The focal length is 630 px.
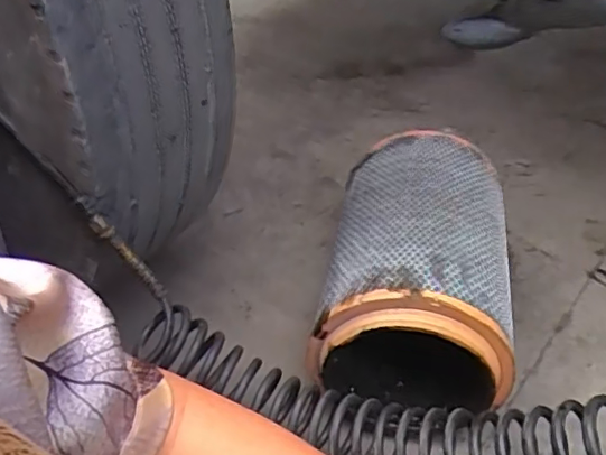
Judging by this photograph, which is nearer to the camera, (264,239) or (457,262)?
(457,262)

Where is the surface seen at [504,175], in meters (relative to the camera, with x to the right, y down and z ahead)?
(0.476, -0.123, 1.475)

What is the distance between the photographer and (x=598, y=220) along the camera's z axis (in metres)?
1.275

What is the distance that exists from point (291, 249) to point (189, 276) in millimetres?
239

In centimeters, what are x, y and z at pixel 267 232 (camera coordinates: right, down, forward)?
(-7.5, 1.1, 134.5)

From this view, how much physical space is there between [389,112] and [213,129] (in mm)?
1080

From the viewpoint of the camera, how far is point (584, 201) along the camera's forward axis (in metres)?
1.349

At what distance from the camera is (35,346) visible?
11.44 inches

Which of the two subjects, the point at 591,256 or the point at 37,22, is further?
the point at 591,256

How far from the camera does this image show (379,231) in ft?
2.982

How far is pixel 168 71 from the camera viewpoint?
744 mm

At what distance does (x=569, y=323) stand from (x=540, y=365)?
9.4 centimetres

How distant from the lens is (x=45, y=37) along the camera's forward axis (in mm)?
641

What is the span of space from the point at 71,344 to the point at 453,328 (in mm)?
550

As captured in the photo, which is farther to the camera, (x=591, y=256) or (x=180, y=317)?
(x=591, y=256)

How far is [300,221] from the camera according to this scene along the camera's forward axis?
1405 millimetres

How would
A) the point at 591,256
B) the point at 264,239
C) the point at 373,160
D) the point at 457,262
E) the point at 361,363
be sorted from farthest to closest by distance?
the point at 264,239 > the point at 591,256 > the point at 373,160 > the point at 361,363 > the point at 457,262

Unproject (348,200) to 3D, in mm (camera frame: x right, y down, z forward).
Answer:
(76, -45, 1046)

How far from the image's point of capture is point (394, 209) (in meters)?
0.928

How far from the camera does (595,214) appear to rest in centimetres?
129.7

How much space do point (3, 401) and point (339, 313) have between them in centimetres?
58.7

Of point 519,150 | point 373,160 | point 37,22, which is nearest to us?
point 37,22

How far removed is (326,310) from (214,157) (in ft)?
0.874
